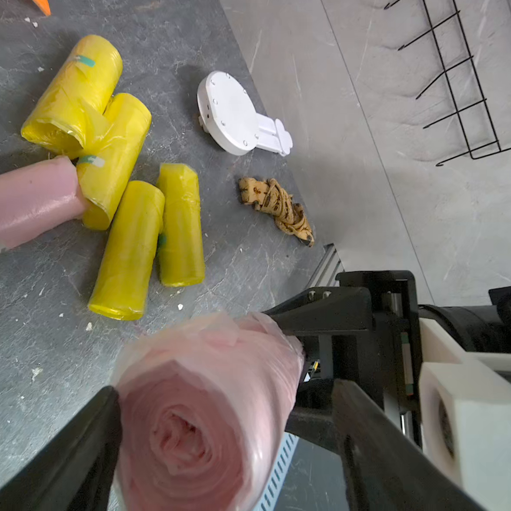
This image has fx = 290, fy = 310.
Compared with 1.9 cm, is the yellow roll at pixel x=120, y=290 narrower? no
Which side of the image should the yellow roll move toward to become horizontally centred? right
